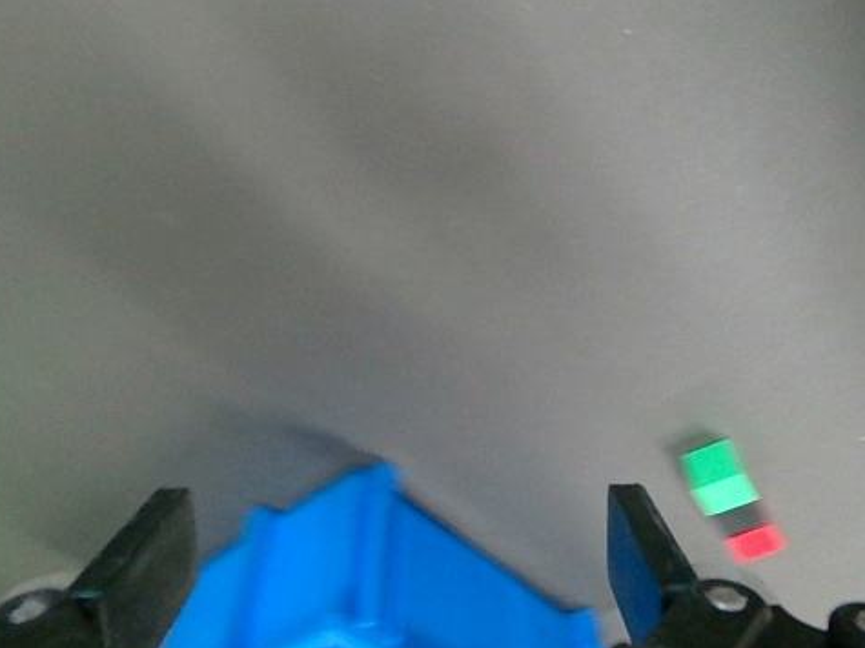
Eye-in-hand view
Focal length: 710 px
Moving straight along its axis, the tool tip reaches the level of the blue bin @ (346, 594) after 27 cm.
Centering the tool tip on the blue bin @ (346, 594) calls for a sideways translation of 6 cm to the left.
